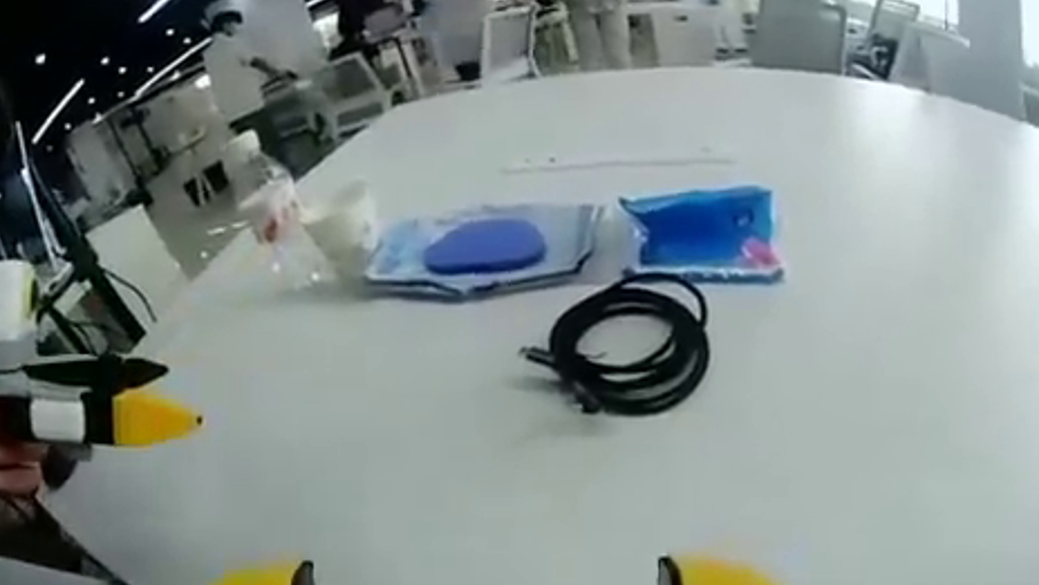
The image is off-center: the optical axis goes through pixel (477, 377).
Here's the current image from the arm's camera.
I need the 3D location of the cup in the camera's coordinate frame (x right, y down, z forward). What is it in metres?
(-0.122, -0.123, 0.393)
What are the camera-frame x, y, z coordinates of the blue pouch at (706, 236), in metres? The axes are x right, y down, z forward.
(0.176, -0.100, 0.332)
